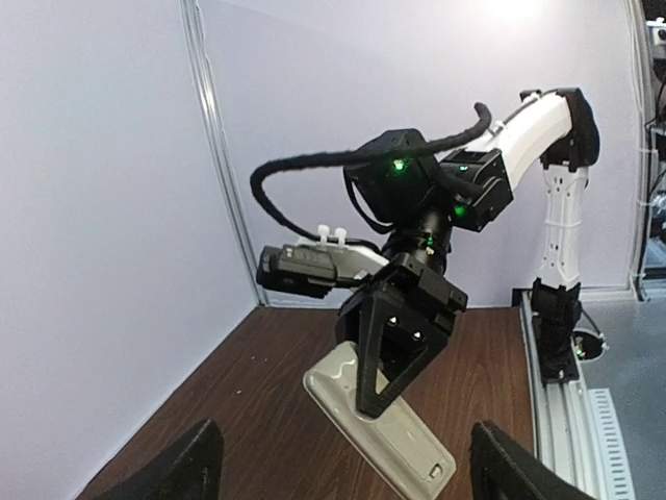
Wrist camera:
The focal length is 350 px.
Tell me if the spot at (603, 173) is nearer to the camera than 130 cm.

yes

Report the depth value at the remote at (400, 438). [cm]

Somewhere near 21.0 cm.

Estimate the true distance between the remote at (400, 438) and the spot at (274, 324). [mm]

~702 mm

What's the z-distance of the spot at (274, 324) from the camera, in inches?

Close to 34.6 in.

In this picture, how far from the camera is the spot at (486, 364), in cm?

I'd estimate 58.6 cm.

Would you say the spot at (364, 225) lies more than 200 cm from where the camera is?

no

